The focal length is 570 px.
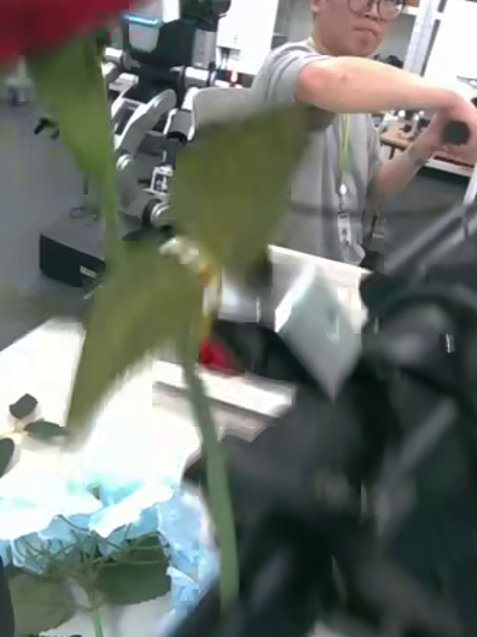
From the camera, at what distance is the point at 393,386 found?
0.209 meters

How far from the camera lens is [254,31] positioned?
285.5 centimetres

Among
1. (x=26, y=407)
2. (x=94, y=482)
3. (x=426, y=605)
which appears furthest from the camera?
(x=26, y=407)

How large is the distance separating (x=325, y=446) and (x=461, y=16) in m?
2.905

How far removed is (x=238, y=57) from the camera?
9.542 feet

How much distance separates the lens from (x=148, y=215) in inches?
96.78

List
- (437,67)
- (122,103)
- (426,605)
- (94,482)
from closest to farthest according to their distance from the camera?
(426,605) → (94,482) → (122,103) → (437,67)

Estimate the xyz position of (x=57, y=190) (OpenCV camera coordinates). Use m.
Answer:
(-1.088, -0.772, 3.431)

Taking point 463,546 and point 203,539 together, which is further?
point 203,539

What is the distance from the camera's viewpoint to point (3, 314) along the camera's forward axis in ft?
7.248

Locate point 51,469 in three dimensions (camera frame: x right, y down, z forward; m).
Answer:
(-0.177, 0.142, 0.554)

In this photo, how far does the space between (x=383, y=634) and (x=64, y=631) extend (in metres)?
0.322

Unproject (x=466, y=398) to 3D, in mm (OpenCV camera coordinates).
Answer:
(83, 29, 204)

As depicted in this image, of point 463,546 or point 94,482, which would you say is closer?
point 463,546

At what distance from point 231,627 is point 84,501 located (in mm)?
268

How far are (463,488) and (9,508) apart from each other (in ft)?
1.058

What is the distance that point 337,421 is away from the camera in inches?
7.93

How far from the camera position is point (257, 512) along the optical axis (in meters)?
0.191

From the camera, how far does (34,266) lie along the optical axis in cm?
255.4

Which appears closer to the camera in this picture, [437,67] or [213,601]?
[213,601]

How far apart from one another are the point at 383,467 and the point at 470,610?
52 mm

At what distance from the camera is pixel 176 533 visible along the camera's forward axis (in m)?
0.427
